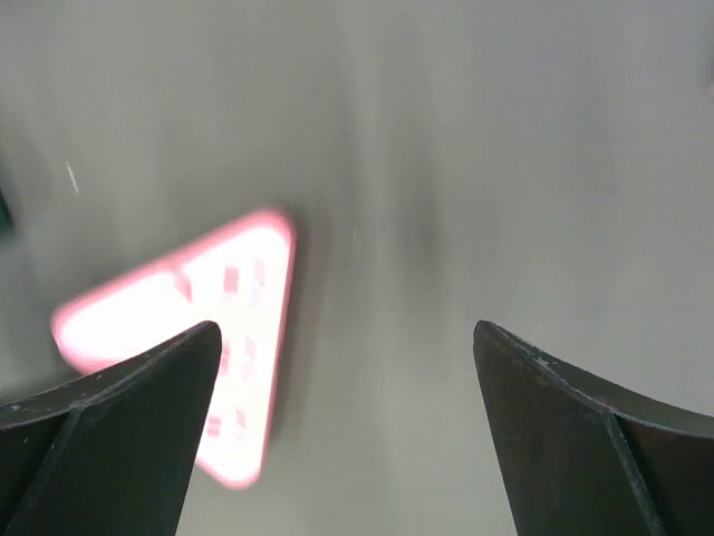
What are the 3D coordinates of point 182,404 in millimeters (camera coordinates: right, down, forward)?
(-46, 35, 115)

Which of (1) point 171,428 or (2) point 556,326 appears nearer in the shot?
(1) point 171,428

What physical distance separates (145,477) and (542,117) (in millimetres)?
233

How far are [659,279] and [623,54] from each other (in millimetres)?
118

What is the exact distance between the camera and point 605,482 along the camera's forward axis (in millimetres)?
73

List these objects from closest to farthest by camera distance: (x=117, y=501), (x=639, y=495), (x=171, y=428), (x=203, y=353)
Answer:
(x=639, y=495)
(x=117, y=501)
(x=171, y=428)
(x=203, y=353)

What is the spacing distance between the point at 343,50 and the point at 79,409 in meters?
0.22

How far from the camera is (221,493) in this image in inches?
11.22

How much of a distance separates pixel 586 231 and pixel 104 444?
234 millimetres

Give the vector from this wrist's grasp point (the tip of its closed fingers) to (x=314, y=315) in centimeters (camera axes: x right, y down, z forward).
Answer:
(-2.2, 0.6, 11.1)

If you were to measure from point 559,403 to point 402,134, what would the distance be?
18.3 cm

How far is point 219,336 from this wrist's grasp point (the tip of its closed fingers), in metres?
0.04

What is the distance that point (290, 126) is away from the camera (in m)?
0.25

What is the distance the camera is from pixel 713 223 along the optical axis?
0.22 meters

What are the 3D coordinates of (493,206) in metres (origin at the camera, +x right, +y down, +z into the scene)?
(0.074, -0.036, 0.238)

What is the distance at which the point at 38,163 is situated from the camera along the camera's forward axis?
0.27m

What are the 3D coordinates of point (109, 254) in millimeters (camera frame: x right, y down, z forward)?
(-156, -11, 274)

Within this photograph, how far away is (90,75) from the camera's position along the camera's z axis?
260 mm

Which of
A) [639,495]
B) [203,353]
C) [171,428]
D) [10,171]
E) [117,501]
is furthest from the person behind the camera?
[10,171]

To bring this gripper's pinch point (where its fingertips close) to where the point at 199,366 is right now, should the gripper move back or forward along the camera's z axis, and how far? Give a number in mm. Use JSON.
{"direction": "back", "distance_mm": 21}

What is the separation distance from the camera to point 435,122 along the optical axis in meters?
0.24

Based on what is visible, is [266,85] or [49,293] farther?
[49,293]

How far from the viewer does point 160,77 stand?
10.01 inches

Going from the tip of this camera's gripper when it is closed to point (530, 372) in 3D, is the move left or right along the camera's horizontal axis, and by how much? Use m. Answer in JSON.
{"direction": "right", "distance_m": 0.045}

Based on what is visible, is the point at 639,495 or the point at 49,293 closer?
the point at 639,495

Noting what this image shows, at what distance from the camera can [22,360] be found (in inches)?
11.52

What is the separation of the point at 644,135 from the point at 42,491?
0.889ft
